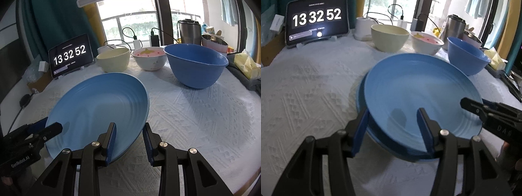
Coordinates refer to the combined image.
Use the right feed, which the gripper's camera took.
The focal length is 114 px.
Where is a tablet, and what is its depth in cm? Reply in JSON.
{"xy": [317, 21], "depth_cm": 29.5}
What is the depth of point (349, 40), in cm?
36.2
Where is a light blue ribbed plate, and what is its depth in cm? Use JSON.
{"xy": [411, 88], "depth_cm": 18.4}
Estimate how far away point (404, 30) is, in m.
0.351
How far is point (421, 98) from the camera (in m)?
0.176
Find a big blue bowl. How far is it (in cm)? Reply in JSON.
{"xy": [467, 57], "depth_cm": 25.1}
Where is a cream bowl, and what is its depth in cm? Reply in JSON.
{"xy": [389, 40], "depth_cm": 29.3}
